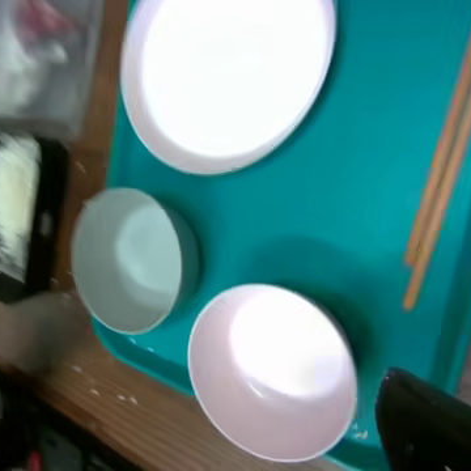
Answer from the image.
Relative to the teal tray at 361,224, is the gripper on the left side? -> yes
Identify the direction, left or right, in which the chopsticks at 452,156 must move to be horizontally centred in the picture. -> left
